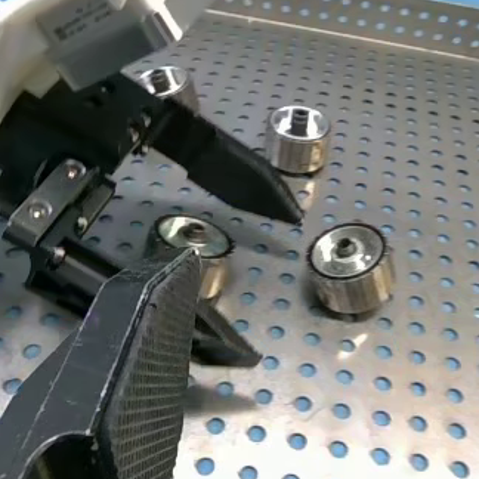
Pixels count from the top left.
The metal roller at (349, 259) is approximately 1.3 in in width.
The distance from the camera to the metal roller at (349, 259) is 9.7 in.
